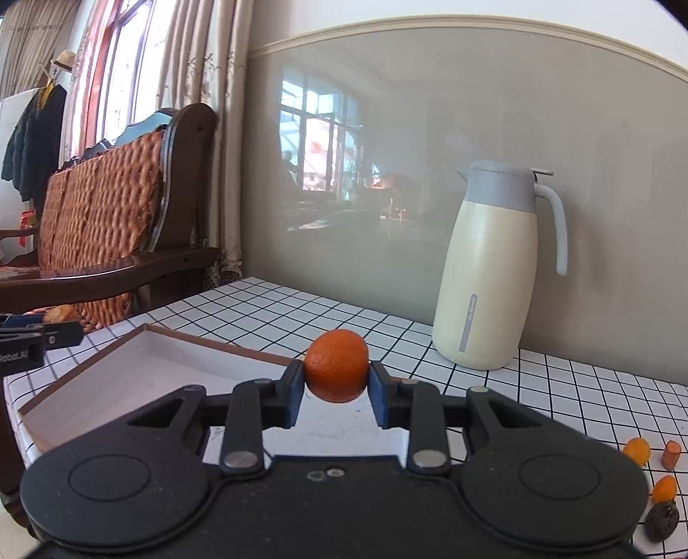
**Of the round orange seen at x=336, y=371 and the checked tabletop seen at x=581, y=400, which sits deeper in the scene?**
checked tabletop

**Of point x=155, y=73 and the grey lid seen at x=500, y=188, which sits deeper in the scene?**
point x=155, y=73

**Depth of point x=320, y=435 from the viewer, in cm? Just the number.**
27.6

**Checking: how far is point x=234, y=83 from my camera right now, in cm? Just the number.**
59.1

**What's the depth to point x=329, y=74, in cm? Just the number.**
53.7

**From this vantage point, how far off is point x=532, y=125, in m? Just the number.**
0.387

